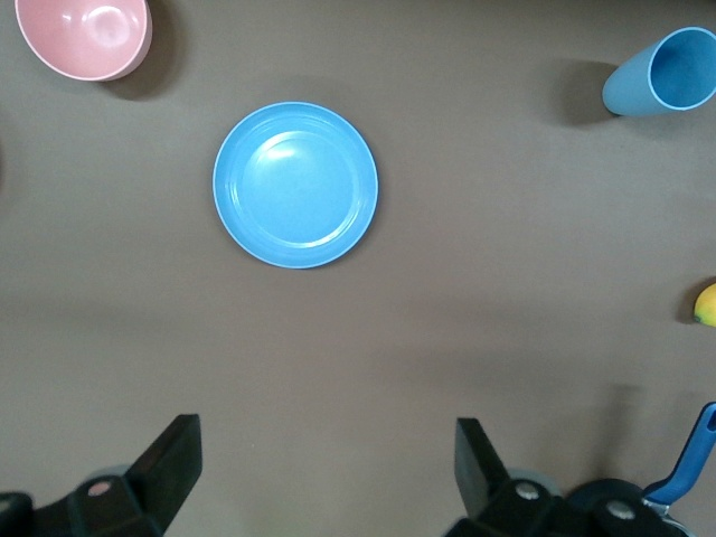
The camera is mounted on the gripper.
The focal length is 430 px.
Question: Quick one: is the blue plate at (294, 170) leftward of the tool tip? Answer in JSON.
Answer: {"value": true}

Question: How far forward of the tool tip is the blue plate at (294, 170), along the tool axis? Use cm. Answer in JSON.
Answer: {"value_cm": 39.2}

